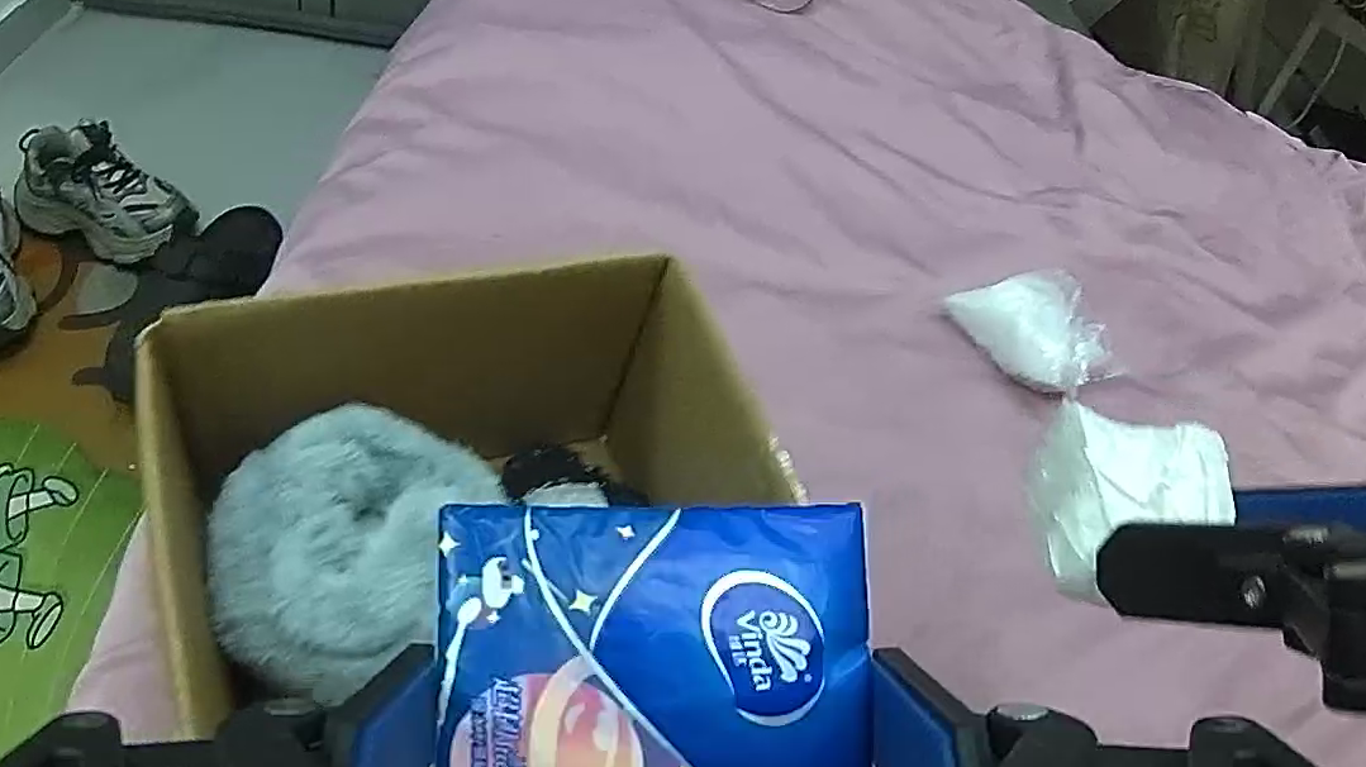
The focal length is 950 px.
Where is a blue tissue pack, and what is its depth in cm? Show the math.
Location: (629, 661)
Opposite edges: (438, 663), (869, 663)
Size in the image = 869 - 438 = 431 px
Physical size ≈ 6.5 cm
Depth = focal length · physical size / size in the image = 950 · 6.5 / 431 = 14.3 cm
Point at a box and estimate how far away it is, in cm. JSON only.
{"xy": [608, 358], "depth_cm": 30.3}
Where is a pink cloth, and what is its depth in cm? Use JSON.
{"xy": [875, 153], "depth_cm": 48.5}
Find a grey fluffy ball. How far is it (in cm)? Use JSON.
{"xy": [320, 553], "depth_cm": 22.0}
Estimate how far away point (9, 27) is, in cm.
109.6
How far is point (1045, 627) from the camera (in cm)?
33.2
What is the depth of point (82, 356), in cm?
86.2
